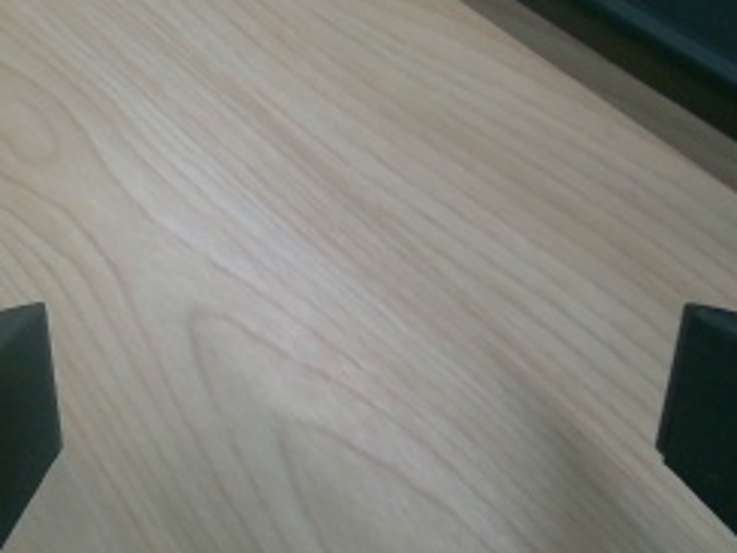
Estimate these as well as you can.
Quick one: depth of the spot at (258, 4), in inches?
approx. 9.5 inches
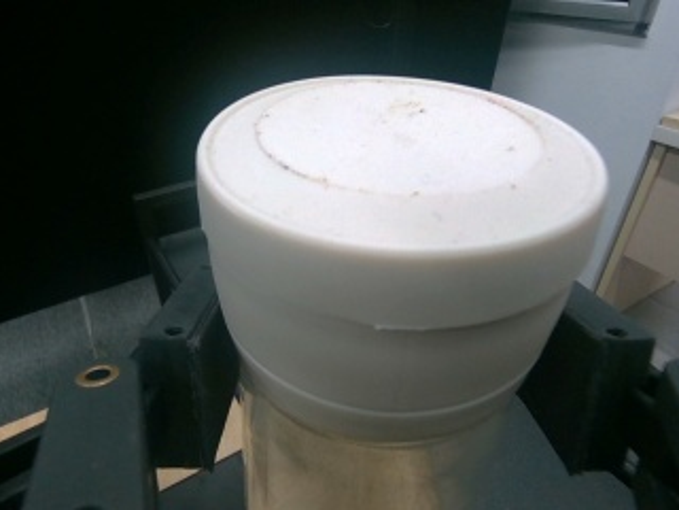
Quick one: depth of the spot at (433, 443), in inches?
approx. 2.9 inches
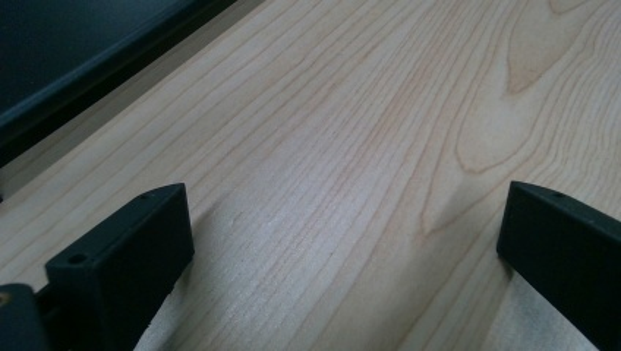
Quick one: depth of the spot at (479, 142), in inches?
approx. 6.1 inches
